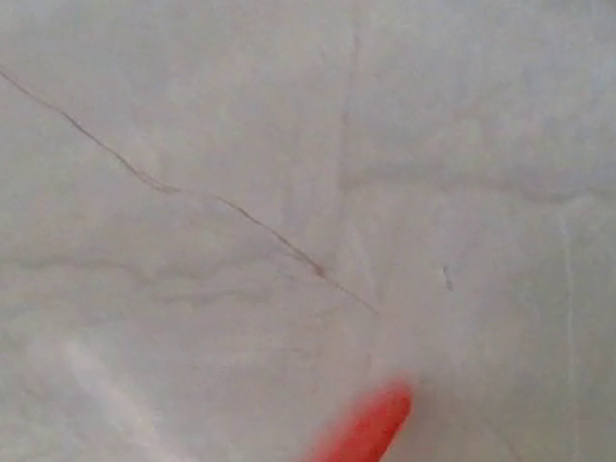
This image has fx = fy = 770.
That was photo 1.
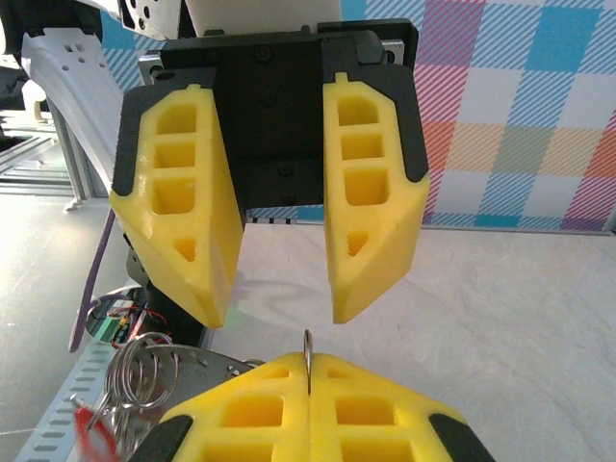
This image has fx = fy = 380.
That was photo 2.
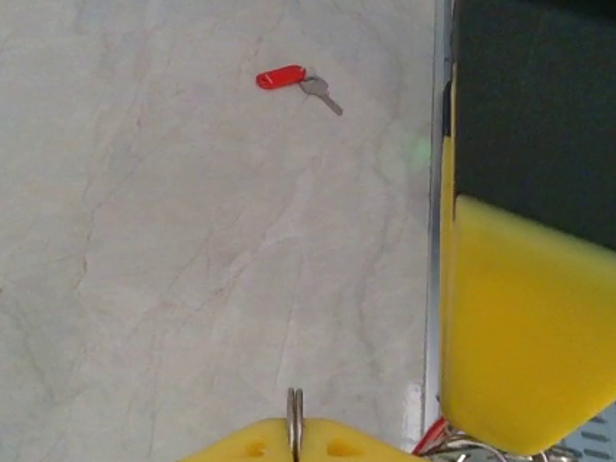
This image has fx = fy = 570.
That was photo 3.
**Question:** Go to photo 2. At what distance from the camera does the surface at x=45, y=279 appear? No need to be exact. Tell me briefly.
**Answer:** The surface at x=45, y=279 sits 486 mm from the camera.

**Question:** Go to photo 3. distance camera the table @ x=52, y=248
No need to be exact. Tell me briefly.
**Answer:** Measured from the camera, the table @ x=52, y=248 is 384 mm away.

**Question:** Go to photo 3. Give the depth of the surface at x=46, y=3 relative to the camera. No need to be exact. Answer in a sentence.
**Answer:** The surface at x=46, y=3 lies at roughly 537 mm from the camera.

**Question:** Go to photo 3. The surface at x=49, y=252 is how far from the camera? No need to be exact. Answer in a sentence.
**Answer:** The range from the camera to the surface at x=49, y=252 is 381 mm.

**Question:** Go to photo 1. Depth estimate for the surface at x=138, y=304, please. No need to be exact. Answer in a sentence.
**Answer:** Judging by eye, the surface at x=138, y=304 is 154 mm from the camera.

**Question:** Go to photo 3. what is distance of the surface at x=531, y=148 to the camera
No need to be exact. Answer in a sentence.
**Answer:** The camera is separated from the surface at x=531, y=148 by 75 mm.

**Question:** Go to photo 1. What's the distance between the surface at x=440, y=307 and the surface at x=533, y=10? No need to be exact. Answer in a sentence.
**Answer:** The surface at x=533, y=10 lies at a distance from the surface at x=440, y=307 of about 52 mm.

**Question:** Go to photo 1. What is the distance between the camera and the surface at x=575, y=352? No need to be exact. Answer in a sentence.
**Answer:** In camera coordinates, the surface at x=575, y=352 has a depth of 128 mm.

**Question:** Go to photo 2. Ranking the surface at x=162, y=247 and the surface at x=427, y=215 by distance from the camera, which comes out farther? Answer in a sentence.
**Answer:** Checking the surface at x=162, y=247 against the surface at x=427, y=215, the farther from the camera turns out to be the surface at x=427, y=215.

